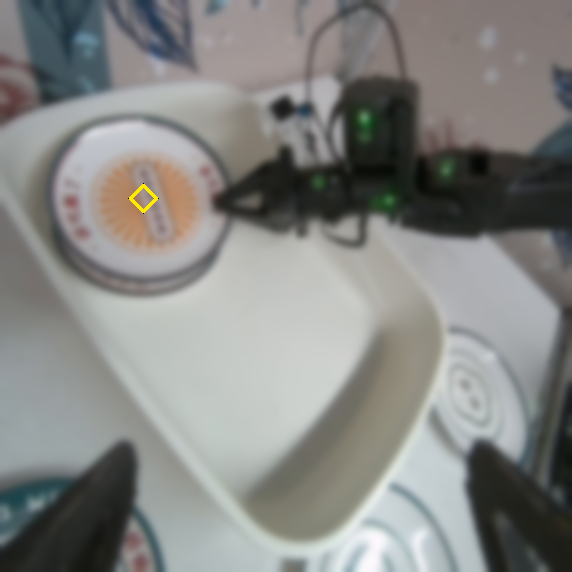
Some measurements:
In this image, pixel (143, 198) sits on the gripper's left.
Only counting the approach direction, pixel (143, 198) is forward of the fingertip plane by 13.4 in.
